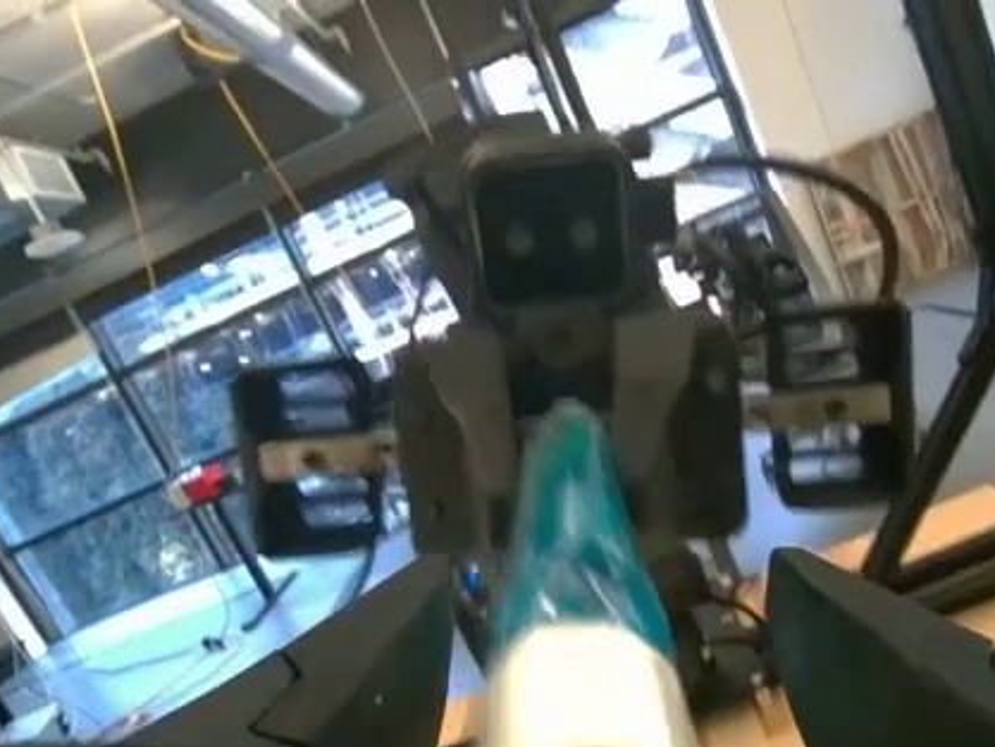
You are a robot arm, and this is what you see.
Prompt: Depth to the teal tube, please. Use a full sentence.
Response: Relative to the camera, the teal tube sits at a depth of 8.6 centimeters.

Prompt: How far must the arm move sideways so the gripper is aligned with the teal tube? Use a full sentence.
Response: Measured left/right from the fingertips, the teal tube sits 0.7 centimeters left.

